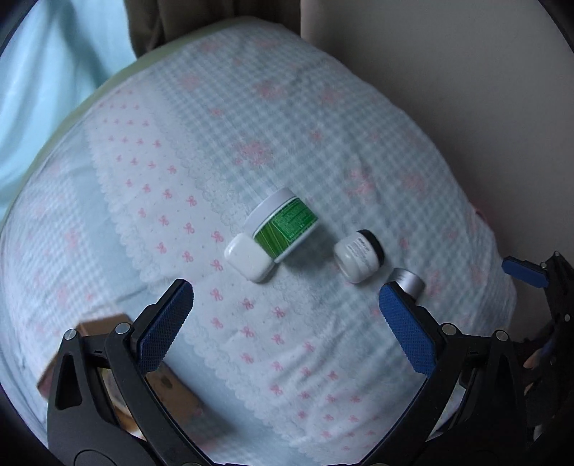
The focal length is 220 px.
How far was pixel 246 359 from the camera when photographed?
23.2 centimetres

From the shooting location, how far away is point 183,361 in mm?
224

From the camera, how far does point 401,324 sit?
8.1 centimetres

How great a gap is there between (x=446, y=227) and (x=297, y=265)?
24.2 centimetres

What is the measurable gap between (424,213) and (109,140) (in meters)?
0.539

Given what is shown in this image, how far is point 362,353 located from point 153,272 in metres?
0.295

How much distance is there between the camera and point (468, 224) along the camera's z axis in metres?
0.287

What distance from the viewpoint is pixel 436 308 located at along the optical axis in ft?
0.814

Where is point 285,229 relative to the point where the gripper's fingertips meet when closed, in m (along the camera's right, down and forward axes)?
(-0.001, -0.025, 0.080)

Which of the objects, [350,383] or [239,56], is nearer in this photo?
[350,383]

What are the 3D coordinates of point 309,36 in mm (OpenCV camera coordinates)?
(71, -580, 513)

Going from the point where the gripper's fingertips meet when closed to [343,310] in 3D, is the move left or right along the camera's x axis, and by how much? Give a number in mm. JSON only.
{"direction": "right", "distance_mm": 71}

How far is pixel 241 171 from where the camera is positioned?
0.928 ft

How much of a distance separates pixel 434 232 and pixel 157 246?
394 millimetres

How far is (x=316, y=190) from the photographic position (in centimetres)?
28.3

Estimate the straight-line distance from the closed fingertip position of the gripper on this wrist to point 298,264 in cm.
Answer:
13.4

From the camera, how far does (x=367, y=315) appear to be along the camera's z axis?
251 mm

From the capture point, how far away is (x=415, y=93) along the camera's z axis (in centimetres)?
39.7

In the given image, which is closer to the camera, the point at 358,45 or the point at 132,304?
the point at 132,304

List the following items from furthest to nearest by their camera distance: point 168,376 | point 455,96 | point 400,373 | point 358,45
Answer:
point 358,45
point 455,96
point 400,373
point 168,376

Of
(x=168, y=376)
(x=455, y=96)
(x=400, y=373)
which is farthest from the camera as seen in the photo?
(x=455, y=96)

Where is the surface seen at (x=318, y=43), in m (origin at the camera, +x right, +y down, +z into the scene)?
(0.099, -0.544, 0.513)

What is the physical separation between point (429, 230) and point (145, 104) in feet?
1.709

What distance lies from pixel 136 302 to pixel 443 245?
45.3 centimetres

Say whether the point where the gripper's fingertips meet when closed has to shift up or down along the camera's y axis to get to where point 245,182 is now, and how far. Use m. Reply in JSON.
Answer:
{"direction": "up", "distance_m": 0.083}

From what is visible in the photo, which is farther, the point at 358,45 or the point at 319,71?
the point at 358,45

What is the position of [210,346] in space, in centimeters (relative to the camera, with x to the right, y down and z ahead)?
(-9.7, 16.0, 23.3)
